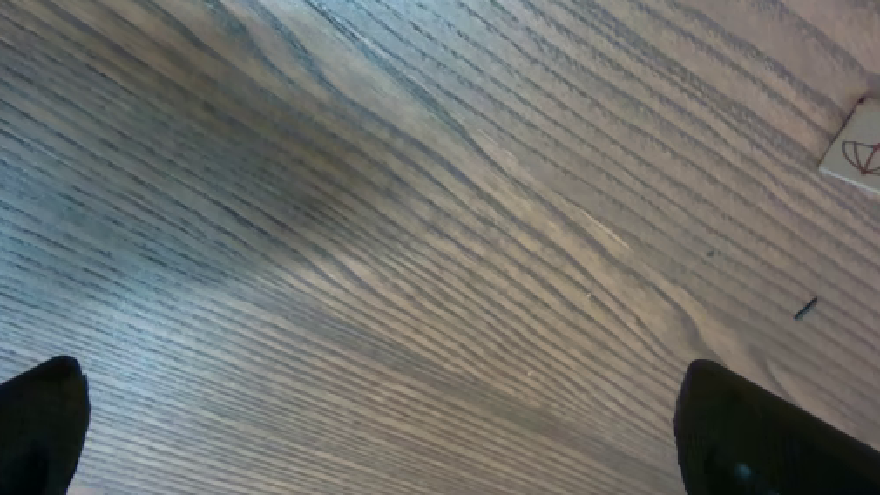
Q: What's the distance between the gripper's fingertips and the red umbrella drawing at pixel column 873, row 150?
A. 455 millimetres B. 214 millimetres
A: B
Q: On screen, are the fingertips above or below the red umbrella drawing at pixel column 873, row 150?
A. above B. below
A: B
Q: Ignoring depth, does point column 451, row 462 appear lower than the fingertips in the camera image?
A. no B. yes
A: B
